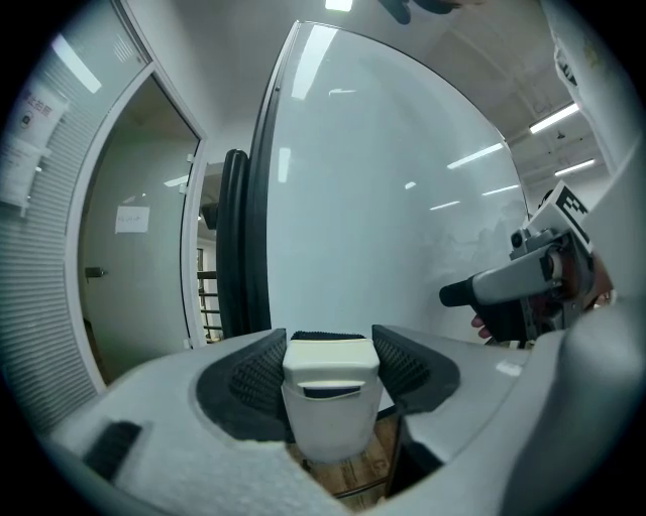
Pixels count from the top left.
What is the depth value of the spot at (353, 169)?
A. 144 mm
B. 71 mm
A
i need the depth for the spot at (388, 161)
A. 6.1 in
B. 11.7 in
A
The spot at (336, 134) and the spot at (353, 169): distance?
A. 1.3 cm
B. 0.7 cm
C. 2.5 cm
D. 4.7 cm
D
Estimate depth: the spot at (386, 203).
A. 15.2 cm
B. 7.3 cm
A
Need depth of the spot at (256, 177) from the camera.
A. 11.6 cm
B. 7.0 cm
A
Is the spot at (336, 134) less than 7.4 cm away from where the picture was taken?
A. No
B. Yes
A
